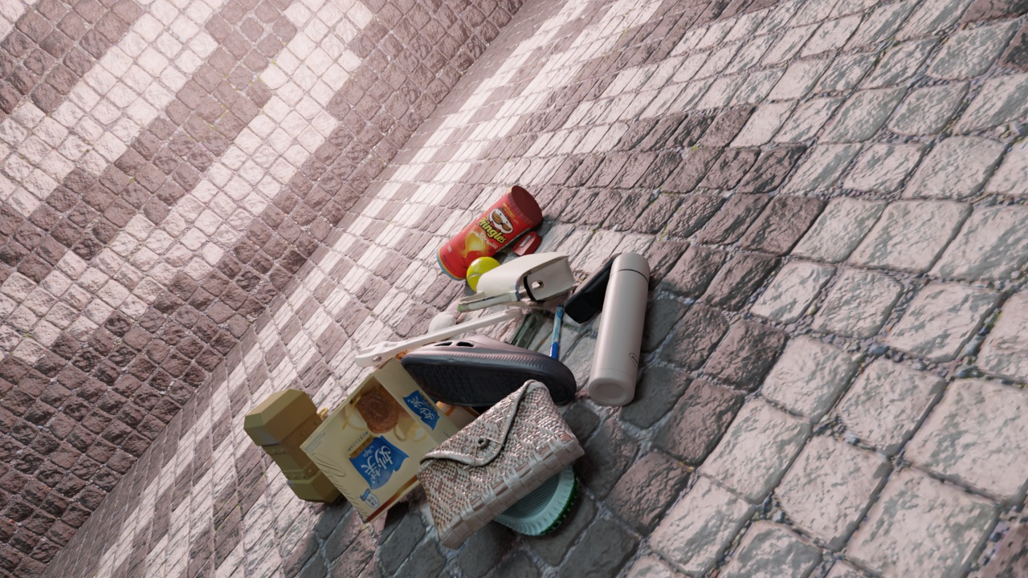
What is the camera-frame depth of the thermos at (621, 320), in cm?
89.9
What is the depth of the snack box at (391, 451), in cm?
102.2
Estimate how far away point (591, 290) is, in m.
0.987
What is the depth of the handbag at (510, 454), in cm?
82.0
